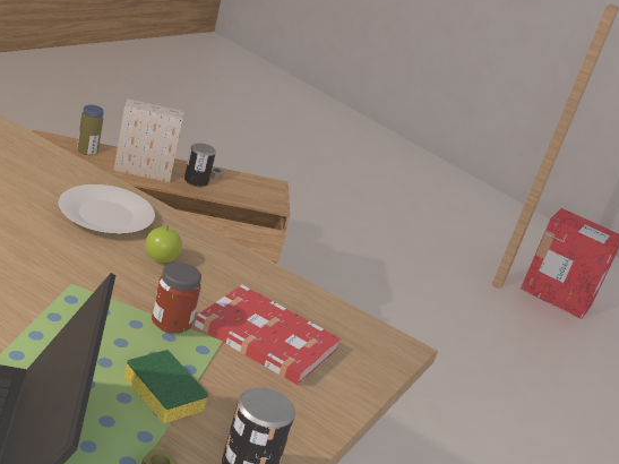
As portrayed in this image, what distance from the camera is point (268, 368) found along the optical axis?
1.462 m

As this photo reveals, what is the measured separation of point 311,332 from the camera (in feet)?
5.045

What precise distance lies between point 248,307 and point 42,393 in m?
0.463

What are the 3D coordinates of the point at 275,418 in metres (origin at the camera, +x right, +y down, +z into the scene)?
(-0.042, 0.230, 1.195)

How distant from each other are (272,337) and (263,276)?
0.686 ft

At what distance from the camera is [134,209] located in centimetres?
175.9

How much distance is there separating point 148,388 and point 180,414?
0.183ft

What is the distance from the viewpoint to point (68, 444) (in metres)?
0.958

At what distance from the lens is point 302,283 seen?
170.0 cm

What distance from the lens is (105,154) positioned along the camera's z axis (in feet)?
9.262

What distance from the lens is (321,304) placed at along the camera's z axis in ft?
5.430

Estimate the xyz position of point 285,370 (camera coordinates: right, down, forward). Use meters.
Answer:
(-0.036, 0.207, 1.447)

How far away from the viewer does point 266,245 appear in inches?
107.08

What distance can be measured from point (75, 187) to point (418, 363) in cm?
69.7

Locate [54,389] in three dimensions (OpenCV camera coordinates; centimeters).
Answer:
(-29.8, 18.5, 111.8)

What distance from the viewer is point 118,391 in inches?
52.20
